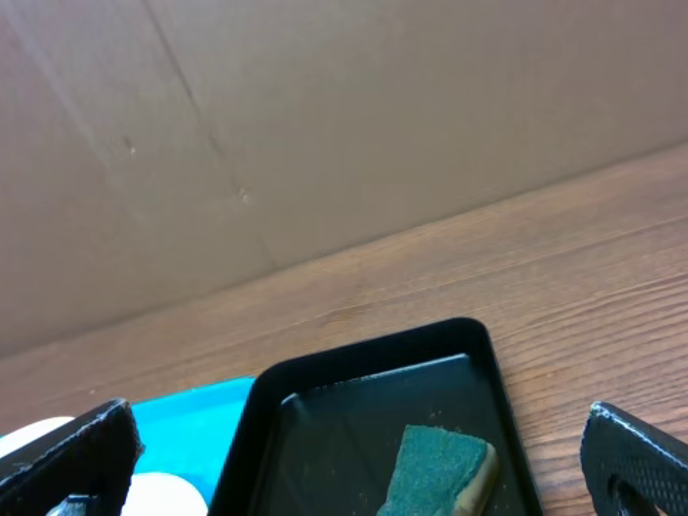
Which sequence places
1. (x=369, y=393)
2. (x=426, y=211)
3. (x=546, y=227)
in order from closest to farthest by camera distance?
(x=369, y=393)
(x=546, y=227)
(x=426, y=211)

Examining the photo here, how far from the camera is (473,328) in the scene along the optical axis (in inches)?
13.30

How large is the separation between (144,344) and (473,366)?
44.4cm

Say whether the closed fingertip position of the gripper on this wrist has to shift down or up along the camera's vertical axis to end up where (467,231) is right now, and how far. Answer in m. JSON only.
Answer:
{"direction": "up", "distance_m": 0.067}

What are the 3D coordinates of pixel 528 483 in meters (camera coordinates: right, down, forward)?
(0.097, 0.118, 0.240)

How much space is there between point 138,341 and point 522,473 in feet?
1.732

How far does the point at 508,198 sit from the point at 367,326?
28.4 cm

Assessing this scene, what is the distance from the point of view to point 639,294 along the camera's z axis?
36.4cm

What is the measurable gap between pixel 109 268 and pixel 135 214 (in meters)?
0.103

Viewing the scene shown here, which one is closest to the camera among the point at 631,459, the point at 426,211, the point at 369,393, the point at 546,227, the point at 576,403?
the point at 631,459

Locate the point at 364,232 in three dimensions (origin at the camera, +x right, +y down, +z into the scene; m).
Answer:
(0.029, -0.034, 0.637)

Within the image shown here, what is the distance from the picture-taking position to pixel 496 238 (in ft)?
1.732

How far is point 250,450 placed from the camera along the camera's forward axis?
1.092ft

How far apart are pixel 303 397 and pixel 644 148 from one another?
0.524 m

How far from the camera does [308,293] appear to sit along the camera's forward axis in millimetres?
571

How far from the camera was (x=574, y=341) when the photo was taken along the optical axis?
34.7 cm

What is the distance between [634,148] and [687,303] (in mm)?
316

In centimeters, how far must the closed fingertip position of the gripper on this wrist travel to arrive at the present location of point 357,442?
25.4

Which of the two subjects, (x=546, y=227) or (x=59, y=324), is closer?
(x=546, y=227)

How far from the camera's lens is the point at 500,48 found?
0.521 meters

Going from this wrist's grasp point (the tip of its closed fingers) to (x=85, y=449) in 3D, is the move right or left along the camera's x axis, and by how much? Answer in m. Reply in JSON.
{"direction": "left", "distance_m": 0.046}

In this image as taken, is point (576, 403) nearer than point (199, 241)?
Yes

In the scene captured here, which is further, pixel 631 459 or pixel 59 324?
pixel 59 324

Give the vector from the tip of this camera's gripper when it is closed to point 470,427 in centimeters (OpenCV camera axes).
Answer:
(8.2, 7.8, 21.1)

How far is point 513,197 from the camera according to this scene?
60.9 cm

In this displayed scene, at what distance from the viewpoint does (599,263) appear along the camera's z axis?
419 millimetres

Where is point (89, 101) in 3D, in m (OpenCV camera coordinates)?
(-0.301, -0.186, 0.555)
